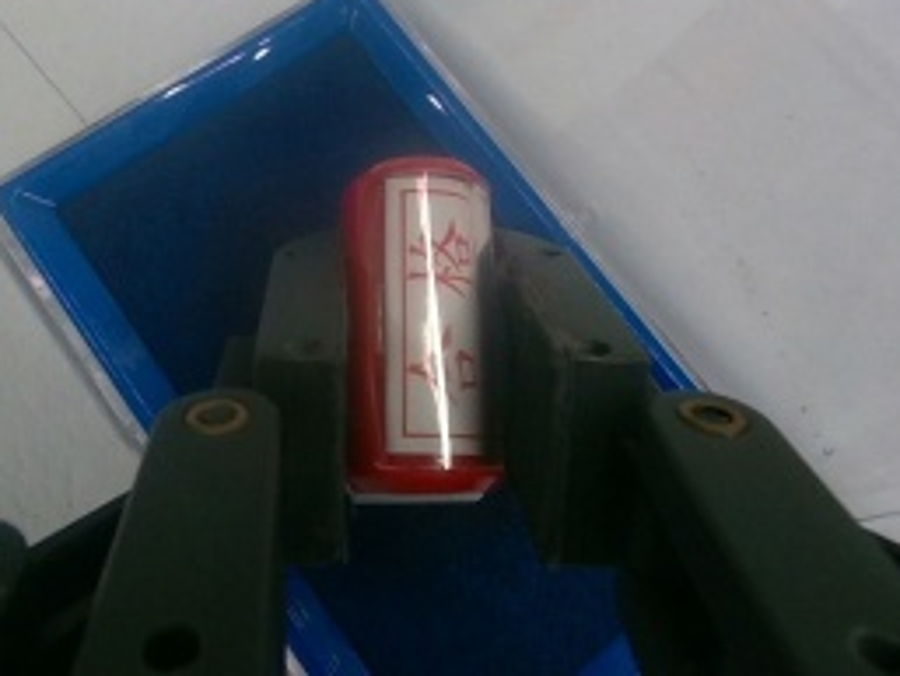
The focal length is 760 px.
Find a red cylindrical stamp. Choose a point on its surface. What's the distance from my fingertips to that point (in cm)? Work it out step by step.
Where the fingertips would meet: at (409, 299), depth ~ 11.2 cm
Red cylindrical stamp: at (414, 222), depth ~ 9.4 cm
Ahead = object depth - fingertip depth = 9.4 - 11.2 = -1.8 cm
Right of the fingertips ~ -0.1 cm
Down from the fingertips ~ -1.1 cm
Distance = sqrt(ahead**2 + right**2 + down**2) = sqrt((-1.8)**2 + (-0.1)**2 + (-1.1)**2) = 2.1 cm
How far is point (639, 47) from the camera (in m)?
0.174
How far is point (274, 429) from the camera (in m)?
0.069
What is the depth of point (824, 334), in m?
0.159
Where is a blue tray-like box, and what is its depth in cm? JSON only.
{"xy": [152, 211], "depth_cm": 13.7}
